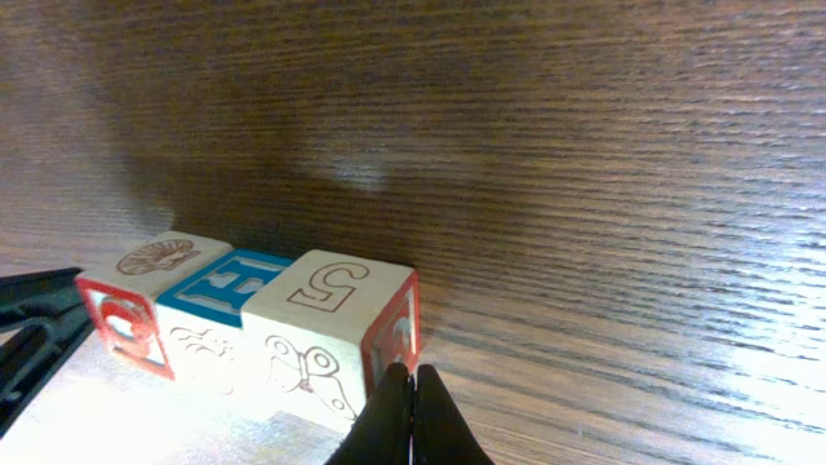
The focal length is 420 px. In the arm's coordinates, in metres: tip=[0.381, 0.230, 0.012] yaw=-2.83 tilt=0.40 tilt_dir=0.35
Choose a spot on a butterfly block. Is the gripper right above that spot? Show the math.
Butterfly block: pixel (331, 317)
Spot straight below the gripper: (438, 332)
Error right in the picture ≈ -0.015 m
Error up in the picture ≈ 0.018 m
Picture right, in the arm's axes = (cos(yaw), sin(yaw)) = (cos(-2.83), sin(-2.83)) = (-0.952, -0.307)
Picture up, in the arm's axes = (-sin(yaw), cos(yaw)) = (0.307, -0.952)
Move = error right * picture right + error up * picture up = -0.015 * (-0.952, -0.307) + 0.018 * (0.307, -0.952) = (0.020, -0.013) m
Goal = tip + move = (0.381, 0.230) + (0.020, -0.013) = (0.401, 0.217) m
Distance to move = sqrt(0.020^2 + (-0.013)^2) = 0.024 m
Lined up (within 0.02 m)? 0.024 >= 0.02, so no
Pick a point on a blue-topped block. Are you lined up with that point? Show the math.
Blue-topped block: pixel (211, 295)
Spot straight below the gripper: (438, 332)
Error right in the picture ≈ -0.053 m
Error up in the picture ≈ 0.012 m
Picture right, in the arm's axes = (cos(yaw), sin(yaw)) = (cos(-2.83), sin(-2.83)) = (-0.952, -0.307)
Picture up, in the arm's axes = (-sin(yaw), cos(yaw)) = (0.307, -0.952)
Move = error right * picture right + error up * picture up = -0.053 * (-0.952, -0.307) + 0.012 * (0.307, -0.952) = (0.054, 0.005) m
Goal = tip + move = (0.381, 0.230) + (0.054, 0.005) = (0.435, 0.235) m
Distance to move = sqrt(0.054^2 + 0.005^2) = 0.054 m
Lined up (within 0.02 m)? 0.054 >= 0.02, so no
